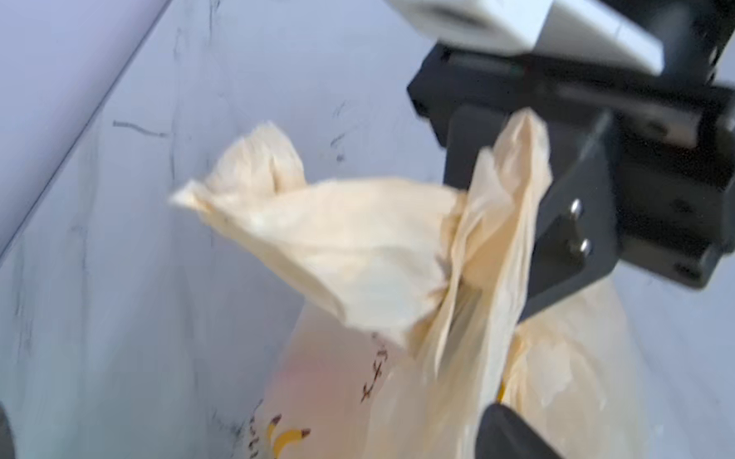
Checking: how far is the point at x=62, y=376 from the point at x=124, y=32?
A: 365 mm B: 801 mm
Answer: A
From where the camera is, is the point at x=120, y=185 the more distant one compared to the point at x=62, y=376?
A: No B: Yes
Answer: B
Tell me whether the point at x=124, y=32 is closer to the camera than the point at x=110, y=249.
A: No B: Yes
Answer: A
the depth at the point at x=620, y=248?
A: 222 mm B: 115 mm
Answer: A
